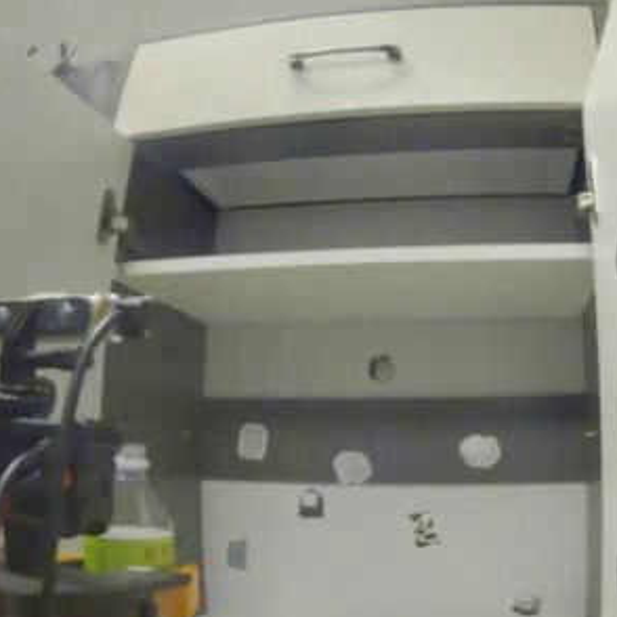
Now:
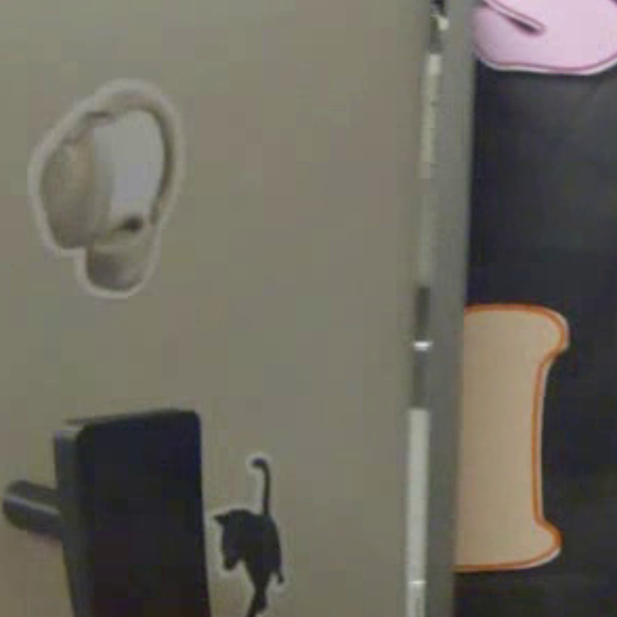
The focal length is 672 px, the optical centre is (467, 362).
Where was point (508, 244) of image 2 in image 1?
out of view
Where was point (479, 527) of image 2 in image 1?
out of view
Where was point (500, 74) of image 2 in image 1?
out of view
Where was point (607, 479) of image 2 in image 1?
out of view
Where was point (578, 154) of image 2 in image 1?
out of view
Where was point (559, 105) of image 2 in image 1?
out of view
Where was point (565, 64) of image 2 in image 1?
out of view
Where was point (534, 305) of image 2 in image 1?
out of view
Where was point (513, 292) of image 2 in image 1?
out of view
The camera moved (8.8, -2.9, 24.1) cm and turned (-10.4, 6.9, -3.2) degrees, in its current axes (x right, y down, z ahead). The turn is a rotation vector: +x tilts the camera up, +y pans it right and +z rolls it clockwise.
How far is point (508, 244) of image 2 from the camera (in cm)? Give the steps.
Same point in image 1: out of view, so can't triangulate
Estimated depth ≈ 67.2 cm
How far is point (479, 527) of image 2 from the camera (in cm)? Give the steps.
Same point in image 1: out of view, so can't triangulate
Estimated depth ≈ 68.4 cm
